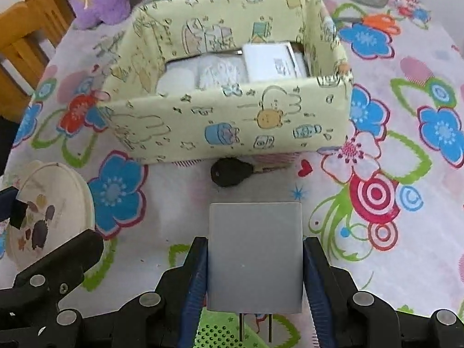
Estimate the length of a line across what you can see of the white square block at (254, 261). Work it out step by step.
Real size: about 4.4 cm
Endpoints: (254, 313), (255, 203)
Size in the image = sqrt((255 - 254)^2 + (313 - 203)^2) = 110 px
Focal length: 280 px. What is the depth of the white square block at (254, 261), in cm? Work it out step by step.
Depth = focal length * real size / size in the image = 280 * 4.4 / 110 = 11.2 cm
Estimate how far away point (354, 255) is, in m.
0.224
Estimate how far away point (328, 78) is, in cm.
18.1
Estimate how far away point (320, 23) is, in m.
0.228
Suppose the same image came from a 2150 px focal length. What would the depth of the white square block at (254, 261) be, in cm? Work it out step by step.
Depth = focal length * real size / size in the image = 2150 * 4.4 / 110 = 86.0 cm
